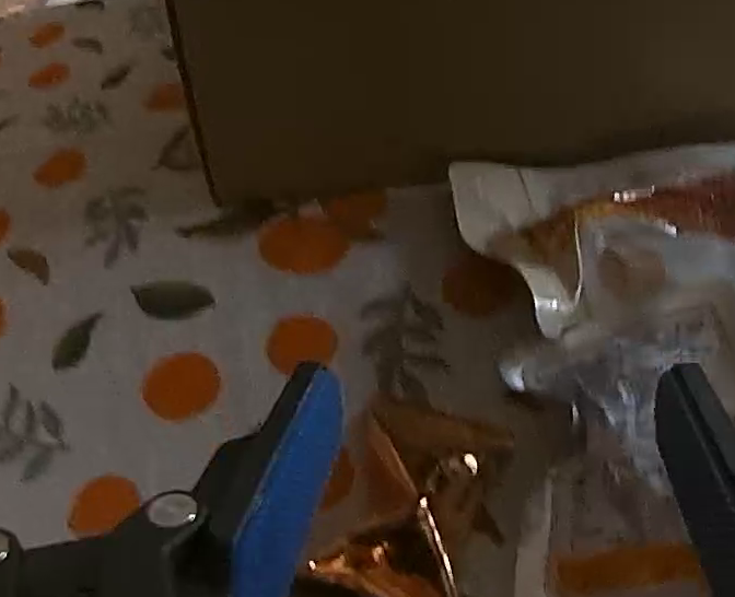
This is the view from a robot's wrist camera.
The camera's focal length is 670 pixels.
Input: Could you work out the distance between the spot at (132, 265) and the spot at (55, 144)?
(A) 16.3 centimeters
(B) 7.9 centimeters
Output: B
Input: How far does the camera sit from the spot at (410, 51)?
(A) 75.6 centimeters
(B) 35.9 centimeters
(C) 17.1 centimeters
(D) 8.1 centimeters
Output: C
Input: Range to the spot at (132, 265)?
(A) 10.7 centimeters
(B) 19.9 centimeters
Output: B
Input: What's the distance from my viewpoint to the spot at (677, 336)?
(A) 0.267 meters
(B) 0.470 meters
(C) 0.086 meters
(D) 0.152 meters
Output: D
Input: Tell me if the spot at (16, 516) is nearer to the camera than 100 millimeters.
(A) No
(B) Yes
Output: A
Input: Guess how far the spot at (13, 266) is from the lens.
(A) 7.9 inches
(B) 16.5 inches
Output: A
